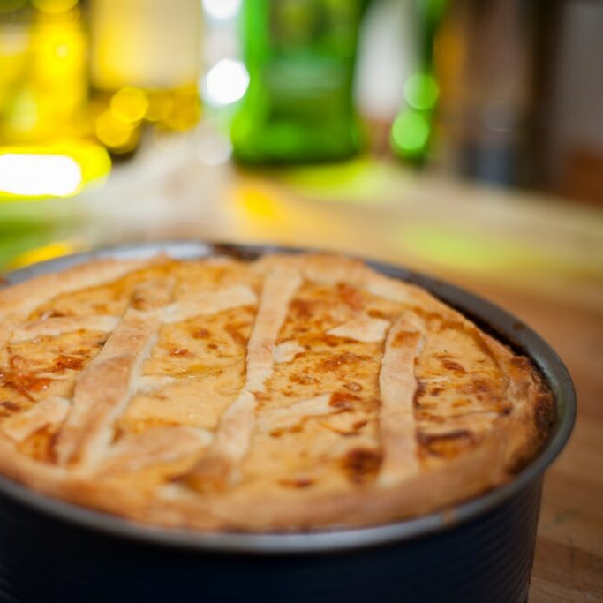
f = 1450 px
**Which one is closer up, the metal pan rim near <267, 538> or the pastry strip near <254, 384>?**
The metal pan rim

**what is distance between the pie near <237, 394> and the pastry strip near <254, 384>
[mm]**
Approximately 7 millimeters

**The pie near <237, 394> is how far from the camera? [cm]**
Approximately 45.0 centimeters

